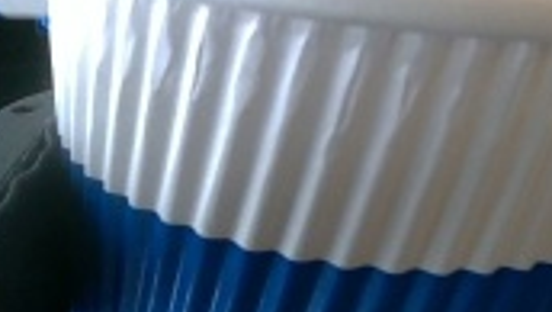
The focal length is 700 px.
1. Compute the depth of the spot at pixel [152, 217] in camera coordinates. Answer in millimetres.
61
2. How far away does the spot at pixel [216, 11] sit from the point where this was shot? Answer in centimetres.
4.9
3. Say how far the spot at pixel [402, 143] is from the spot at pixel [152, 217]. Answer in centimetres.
2.3
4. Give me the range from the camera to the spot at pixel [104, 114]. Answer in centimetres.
6.0
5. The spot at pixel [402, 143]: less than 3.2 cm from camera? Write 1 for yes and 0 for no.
0
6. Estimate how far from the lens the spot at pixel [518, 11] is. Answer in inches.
1.9
